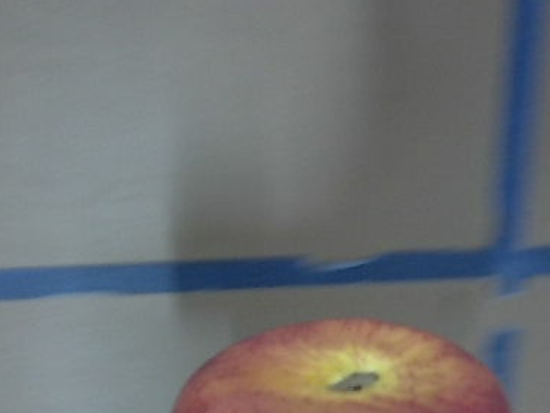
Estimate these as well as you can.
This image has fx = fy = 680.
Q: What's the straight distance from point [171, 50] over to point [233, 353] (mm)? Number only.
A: 99
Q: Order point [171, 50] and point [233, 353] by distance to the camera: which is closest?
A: point [233, 353]
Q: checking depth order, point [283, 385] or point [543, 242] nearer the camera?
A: point [283, 385]
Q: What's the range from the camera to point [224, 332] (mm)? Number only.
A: 223
